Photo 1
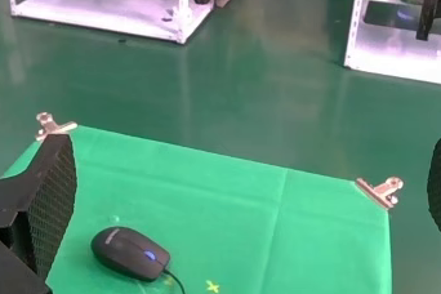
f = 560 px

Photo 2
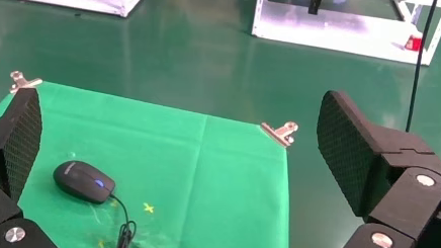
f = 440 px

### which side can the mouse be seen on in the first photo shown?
Left.

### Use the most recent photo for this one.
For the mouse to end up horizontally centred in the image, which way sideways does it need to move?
Right.

